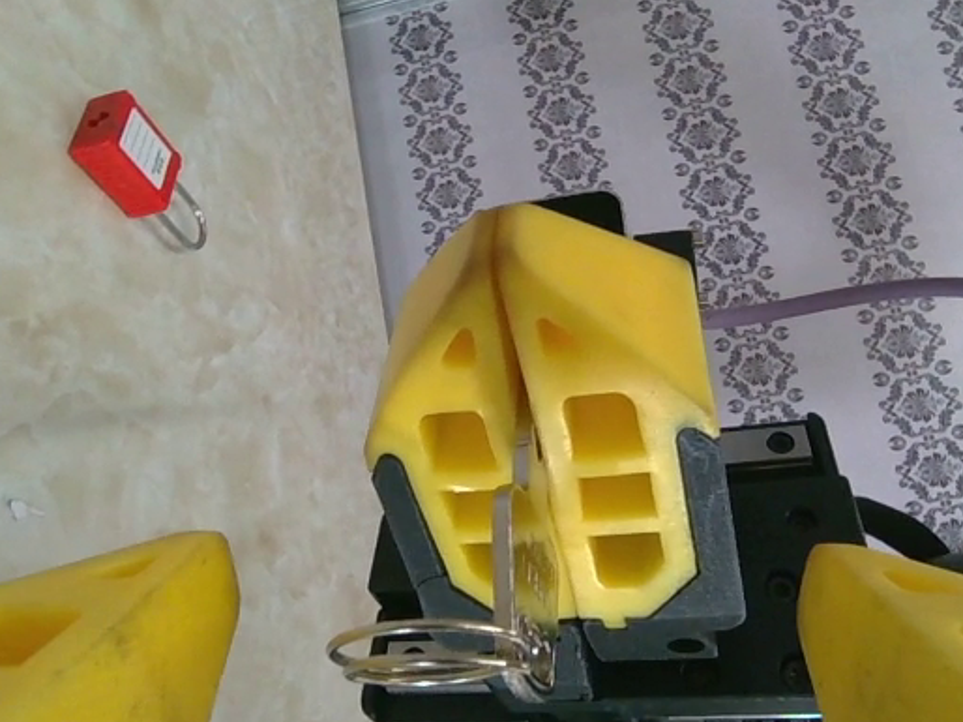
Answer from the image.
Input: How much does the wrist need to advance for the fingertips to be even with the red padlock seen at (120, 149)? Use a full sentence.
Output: Counting only the direction the gripper points, the red padlock seen at (120, 149) is ahead of the jaw tips by 25.4 cm.
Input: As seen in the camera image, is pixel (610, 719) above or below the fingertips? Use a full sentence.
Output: In the camera image, pixel (610, 719) is below the fingertips.
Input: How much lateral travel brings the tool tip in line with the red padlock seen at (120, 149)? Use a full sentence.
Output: The left/right displacement of the red padlock seen at (120, 149) relative to the tool tip is 17.8 cm to the left.
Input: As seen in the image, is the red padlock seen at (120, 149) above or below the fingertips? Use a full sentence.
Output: In the image, the red padlock seen at (120, 149) is above the fingertips.
